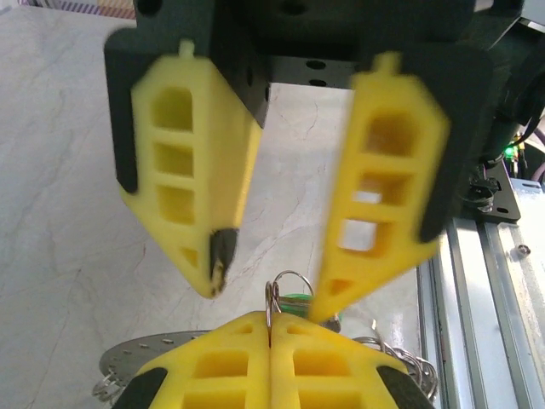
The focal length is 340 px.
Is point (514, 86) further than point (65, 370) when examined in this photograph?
Yes

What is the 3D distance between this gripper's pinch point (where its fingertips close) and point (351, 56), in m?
0.085

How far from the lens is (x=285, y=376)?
0.201 feet

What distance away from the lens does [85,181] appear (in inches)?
13.51

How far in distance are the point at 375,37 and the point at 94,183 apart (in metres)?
0.343

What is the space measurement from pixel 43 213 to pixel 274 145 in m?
0.246

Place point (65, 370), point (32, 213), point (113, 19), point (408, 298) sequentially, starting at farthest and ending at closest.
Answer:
1. point (113, 19)
2. point (32, 213)
3. point (408, 298)
4. point (65, 370)

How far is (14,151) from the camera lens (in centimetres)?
36.9

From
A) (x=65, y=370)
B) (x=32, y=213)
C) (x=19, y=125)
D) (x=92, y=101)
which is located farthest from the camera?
(x=92, y=101)

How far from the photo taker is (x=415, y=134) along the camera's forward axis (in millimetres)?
69

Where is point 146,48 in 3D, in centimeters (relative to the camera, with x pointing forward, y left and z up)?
(7.3, 2.7, 3.5)

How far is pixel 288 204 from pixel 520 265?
21.5 cm

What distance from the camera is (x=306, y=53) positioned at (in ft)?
0.345

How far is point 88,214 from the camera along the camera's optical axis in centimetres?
31.7

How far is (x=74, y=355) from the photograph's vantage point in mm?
236

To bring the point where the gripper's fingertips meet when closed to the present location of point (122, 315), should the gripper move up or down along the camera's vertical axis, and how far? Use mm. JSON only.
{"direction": "down", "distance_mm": 49}

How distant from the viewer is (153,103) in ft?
0.252

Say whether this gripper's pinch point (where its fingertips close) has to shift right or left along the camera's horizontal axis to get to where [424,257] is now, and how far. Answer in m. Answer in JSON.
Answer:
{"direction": "right", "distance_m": 0.035}

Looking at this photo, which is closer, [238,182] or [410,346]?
[238,182]

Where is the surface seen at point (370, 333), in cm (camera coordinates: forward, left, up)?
(25.3, -7.8, -9.7)

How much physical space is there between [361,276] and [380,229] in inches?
0.48

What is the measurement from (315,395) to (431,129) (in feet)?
0.180

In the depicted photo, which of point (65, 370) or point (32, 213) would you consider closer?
point (65, 370)

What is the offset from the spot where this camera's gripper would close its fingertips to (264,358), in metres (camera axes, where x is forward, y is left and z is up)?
(-0.026, 0.001, 0.004)

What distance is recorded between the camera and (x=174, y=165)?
0.282ft

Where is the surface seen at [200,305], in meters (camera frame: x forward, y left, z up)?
(0.263, 0.053, -0.079)

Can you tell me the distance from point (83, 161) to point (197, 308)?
0.720 ft
